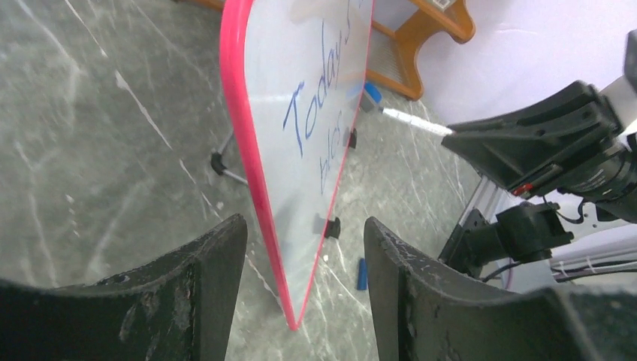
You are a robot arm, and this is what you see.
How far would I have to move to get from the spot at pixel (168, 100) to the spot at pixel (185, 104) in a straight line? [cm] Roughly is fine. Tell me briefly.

Somewhere around 2 centimetres.

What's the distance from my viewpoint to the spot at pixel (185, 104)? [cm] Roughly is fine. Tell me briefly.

That's 36 centimetres.

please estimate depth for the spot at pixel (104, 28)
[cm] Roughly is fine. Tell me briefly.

It's about 34 centimetres away.

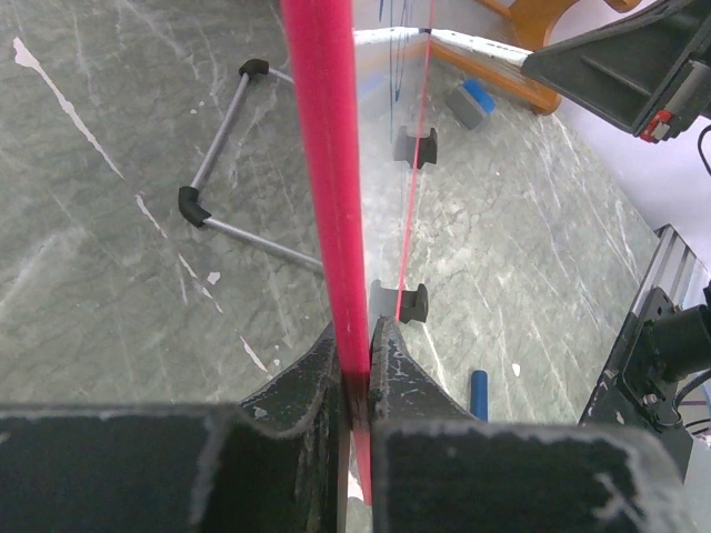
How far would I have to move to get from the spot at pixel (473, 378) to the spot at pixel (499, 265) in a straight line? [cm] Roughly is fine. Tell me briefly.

Somewhere around 12 centimetres.

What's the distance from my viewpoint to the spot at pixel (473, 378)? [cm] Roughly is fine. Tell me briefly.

That's 34 centimetres.

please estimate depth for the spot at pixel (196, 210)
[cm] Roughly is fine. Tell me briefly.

It's about 29 centimetres away.

